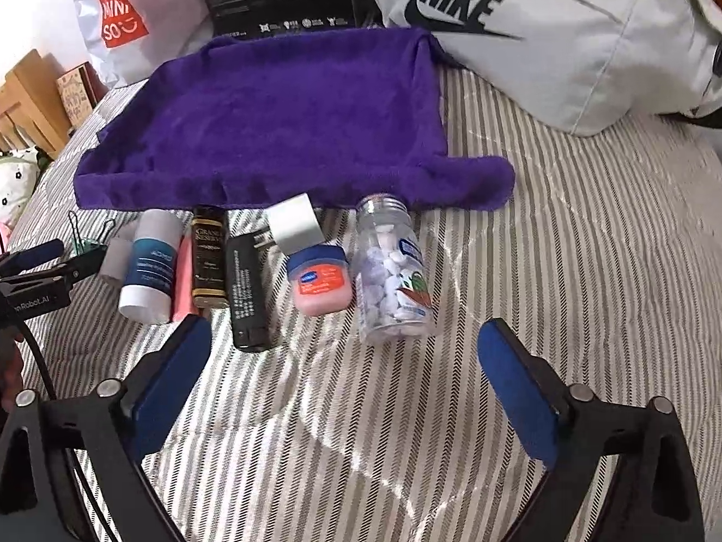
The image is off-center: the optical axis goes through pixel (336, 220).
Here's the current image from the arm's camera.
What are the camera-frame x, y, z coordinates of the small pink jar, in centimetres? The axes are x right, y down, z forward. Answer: (-1.5, 2.6, 18.4)
